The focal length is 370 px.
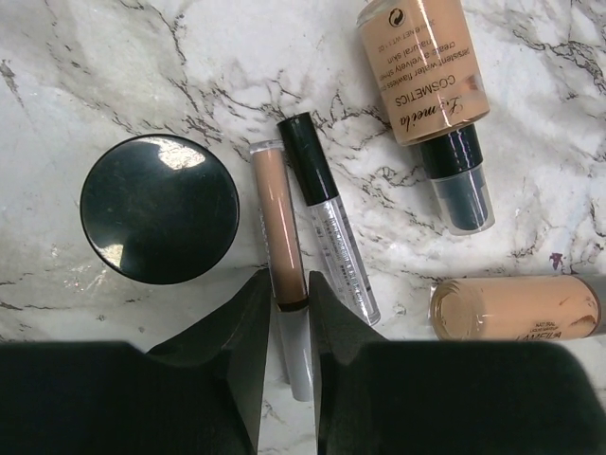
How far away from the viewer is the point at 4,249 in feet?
0.41

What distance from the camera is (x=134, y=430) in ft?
0.14

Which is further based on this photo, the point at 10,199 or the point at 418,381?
the point at 10,199

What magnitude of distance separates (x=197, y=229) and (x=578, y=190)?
20.1cm

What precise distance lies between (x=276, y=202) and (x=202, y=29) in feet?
0.23

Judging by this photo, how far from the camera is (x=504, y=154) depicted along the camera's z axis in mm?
182

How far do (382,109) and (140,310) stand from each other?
12.9 centimetres

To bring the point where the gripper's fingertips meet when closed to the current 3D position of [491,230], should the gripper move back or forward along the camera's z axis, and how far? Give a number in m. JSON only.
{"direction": "forward", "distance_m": 0.035}

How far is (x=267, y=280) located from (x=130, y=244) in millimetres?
51

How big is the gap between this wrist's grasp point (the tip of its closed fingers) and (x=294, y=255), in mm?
13

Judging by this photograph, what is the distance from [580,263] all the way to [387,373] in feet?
0.74

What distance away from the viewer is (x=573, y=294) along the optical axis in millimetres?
169

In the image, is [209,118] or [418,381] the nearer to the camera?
[418,381]

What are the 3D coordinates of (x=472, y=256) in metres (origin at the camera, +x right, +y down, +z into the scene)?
(0.083, 0.012, 0.183)

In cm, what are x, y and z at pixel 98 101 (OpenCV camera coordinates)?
(-7.3, -4.6, 13.0)

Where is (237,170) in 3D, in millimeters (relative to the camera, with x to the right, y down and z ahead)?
(-27, -24, 146)

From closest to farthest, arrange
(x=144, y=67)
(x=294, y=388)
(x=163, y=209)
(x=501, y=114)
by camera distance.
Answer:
(x=163, y=209) → (x=144, y=67) → (x=294, y=388) → (x=501, y=114)

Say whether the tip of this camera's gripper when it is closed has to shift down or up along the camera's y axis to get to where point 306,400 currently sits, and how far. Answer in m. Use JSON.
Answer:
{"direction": "down", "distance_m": 0.052}

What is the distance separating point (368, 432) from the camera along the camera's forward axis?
33 millimetres

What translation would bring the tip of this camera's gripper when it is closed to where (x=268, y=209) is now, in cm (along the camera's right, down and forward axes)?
(-0.7, -2.7, -1.1)

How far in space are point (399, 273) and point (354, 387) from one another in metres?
0.14

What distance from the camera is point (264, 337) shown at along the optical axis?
0.435 ft

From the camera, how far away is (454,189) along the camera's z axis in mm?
148

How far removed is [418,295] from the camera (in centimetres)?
17.6

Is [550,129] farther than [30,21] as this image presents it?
Yes

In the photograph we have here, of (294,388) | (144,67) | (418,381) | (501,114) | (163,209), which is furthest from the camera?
(501,114)

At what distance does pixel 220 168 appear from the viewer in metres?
0.11
